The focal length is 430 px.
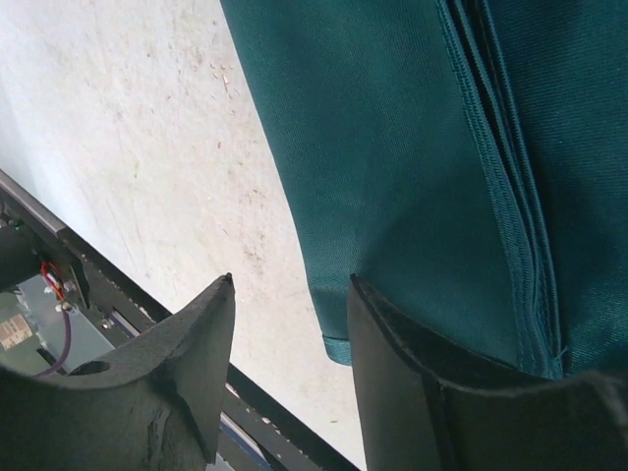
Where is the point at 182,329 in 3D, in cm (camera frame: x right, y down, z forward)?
(-3.0, 2.1, 9.5)

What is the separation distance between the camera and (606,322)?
0.349 feet

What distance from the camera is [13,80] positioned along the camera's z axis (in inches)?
11.97

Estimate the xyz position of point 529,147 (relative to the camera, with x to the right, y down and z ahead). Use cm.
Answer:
(5.0, -2.0, 10.0)

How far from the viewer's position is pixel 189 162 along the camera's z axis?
8.04 inches

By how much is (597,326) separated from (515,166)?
0.046 m

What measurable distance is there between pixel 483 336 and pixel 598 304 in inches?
1.24

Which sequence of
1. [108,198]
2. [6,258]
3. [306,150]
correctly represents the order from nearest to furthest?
[306,150] < [108,198] < [6,258]

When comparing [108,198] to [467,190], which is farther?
[108,198]

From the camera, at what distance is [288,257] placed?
0.618ft

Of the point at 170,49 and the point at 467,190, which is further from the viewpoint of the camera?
the point at 170,49

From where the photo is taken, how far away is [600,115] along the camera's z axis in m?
0.088

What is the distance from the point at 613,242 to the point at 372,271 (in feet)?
0.225

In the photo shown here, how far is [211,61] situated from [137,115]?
0.244ft

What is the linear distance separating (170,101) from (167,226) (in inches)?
3.29

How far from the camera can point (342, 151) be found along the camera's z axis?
5.25 inches

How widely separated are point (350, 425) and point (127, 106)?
0.204 meters

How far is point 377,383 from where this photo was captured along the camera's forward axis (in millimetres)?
97

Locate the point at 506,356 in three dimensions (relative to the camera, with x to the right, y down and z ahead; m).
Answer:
(0.055, 0.035, 0.124)

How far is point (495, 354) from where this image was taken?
0.415 ft

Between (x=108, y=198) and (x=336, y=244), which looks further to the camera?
(x=108, y=198)

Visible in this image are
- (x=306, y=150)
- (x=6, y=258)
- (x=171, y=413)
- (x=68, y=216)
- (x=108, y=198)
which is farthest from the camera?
(x=6, y=258)

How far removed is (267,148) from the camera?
165mm
